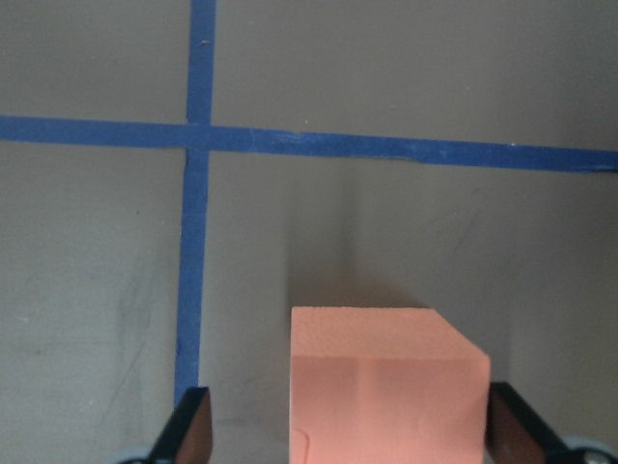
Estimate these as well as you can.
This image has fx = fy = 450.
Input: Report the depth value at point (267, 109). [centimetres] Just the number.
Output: 18.0
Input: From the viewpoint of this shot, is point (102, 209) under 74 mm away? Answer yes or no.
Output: No
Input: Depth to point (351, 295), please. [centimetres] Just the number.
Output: 18.7
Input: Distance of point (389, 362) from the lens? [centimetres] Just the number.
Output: 13.0
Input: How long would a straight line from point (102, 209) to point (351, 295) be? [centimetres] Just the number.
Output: 10.8
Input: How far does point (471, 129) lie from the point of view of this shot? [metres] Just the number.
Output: 0.183
